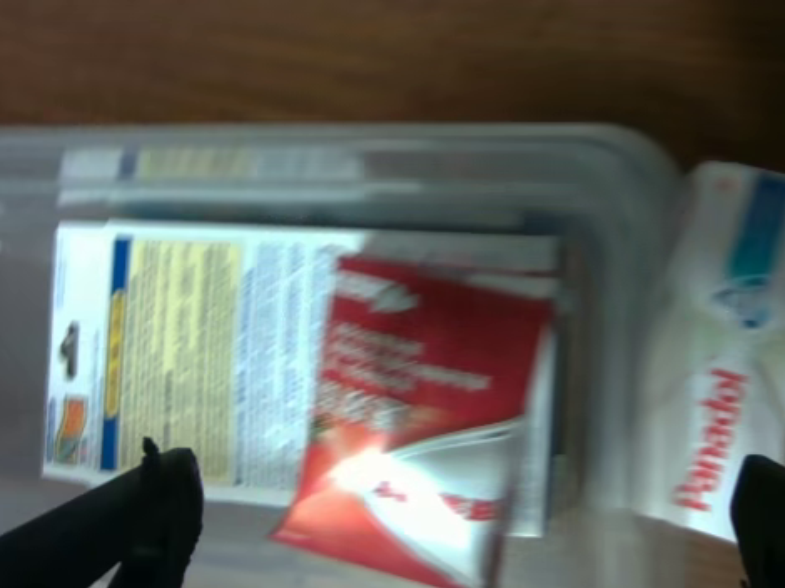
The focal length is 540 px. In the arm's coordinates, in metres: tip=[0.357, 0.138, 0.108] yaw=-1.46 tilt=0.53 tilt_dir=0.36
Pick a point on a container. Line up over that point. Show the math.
Container: pixel (580, 182)
Going straight down, the gripper lands at: (493, 443)
Offset right in the image ≈ 0.027 m
Offset up in the image ≈ 0.091 m
Image right, in the arm's axes = (cos(yaw), sin(yaw)) = (cos(-1.46), sin(-1.46)) = (0.111, -0.994)
Image up, in the arm's axes = (-sin(yaw), cos(yaw)) = (0.994, 0.111)
Move = offset right * image right + offset up * image up = 0.027 * (0.111, -0.994) + 0.091 * (0.994, 0.111) = (0.093, -0.017) m
New position = tip + move = (0.357, 0.138) + (0.093, -0.017) = (0.450, 0.121) m
Distance to move = sqrt(0.093^2 + (-0.017)^2) = 0.095 m
Lined up already (within 0.02 m)? 0.095 >= 0.02, so no
